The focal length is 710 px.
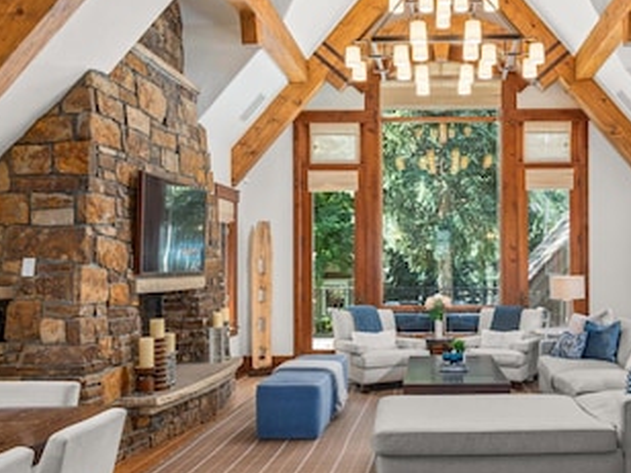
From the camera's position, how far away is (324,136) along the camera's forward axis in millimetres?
9292

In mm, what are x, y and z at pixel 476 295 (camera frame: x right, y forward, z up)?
(2100, 9057, -778)

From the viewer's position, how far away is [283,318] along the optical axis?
30.3 ft

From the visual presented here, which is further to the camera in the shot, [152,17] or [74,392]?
[152,17]

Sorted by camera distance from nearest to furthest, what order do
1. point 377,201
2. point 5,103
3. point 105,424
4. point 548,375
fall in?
point 105,424, point 5,103, point 548,375, point 377,201

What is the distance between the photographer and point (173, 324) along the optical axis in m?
6.87

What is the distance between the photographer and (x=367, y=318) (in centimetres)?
806

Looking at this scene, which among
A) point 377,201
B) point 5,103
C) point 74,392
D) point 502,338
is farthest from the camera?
point 377,201

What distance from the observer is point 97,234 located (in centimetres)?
497

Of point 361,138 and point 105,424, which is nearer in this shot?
point 105,424

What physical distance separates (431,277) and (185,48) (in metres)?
4.11

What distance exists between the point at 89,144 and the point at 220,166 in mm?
3330

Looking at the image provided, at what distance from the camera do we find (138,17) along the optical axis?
16.1 feet

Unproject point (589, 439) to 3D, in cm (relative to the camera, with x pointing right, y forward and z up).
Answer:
(151, 373, -113)

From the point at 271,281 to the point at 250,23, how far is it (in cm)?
369

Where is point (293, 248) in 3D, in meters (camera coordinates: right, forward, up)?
(-0.24, 9.25, -0.16)

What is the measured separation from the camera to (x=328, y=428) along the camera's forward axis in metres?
5.70

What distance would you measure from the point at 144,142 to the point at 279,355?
429 cm

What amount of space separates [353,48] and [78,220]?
8.09ft

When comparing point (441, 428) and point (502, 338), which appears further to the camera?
point (502, 338)

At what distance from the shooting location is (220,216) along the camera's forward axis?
8331 millimetres

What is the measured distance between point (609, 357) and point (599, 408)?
2.12 meters

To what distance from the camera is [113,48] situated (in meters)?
4.96
